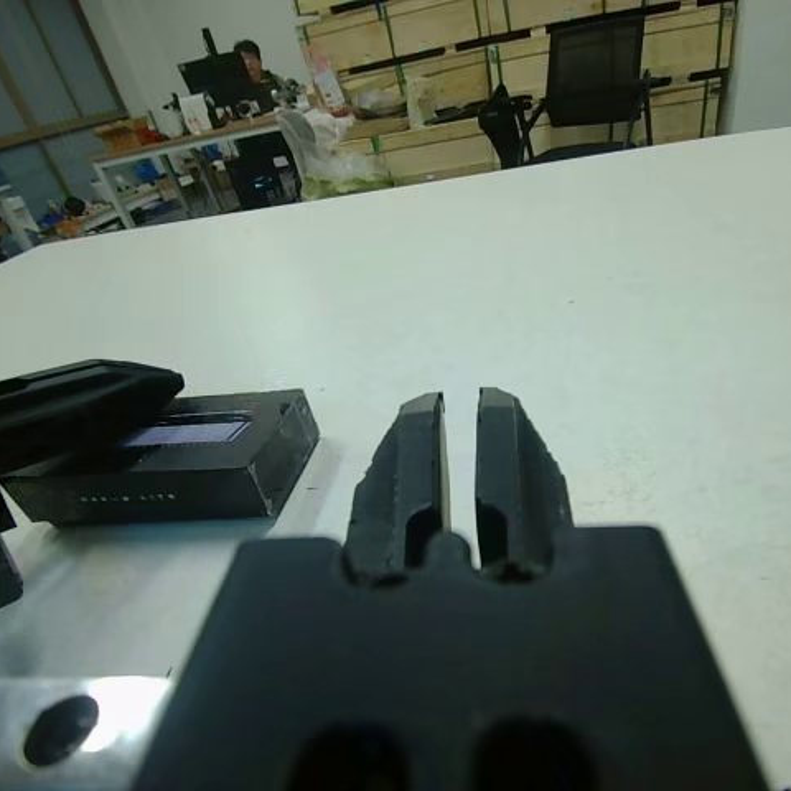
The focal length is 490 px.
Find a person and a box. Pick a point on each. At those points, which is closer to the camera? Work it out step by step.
Person: pixel (249, 56), depth ≈ 306.5 cm
Box: pixel (167, 463), depth ≈ 18.4 cm
Compare the depths: 18.4 < 306.5
Answer: box
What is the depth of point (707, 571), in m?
0.14
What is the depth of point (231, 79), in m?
3.09
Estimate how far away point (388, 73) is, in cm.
247.0
